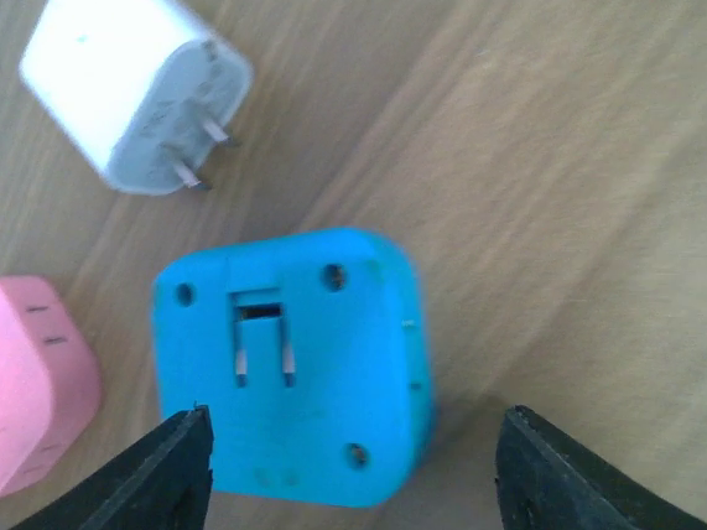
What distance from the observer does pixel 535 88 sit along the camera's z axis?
0.307ft

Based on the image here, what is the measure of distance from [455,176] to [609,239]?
0.104ft

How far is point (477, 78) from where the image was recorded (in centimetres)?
9.8

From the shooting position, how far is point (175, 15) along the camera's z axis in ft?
0.344

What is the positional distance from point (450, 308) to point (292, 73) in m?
0.067

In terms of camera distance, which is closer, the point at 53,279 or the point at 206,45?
the point at 206,45

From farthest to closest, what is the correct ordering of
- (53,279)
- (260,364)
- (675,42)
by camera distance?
(53,279), (260,364), (675,42)

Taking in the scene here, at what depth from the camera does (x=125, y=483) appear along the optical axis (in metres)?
0.064

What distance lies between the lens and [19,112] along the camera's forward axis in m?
0.167

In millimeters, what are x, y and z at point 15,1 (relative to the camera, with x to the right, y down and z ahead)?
(-117, -91, 165)

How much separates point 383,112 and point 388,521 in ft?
0.305

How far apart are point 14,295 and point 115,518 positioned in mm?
121

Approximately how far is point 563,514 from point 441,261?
0.052 meters

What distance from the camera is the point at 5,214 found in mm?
173

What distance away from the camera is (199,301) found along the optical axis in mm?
111

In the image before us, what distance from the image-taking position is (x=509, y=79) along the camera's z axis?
0.314 feet

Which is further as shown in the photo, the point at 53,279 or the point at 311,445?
the point at 53,279

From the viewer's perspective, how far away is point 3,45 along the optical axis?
17.0cm

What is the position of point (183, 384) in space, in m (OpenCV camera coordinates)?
(-0.040, 0.028, 0.114)

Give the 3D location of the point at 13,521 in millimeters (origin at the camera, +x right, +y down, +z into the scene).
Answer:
(-126, 95, 177)

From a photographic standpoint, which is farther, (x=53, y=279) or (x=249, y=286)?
(x=53, y=279)

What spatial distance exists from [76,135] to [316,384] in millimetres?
82

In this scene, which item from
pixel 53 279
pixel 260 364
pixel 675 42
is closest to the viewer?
pixel 675 42
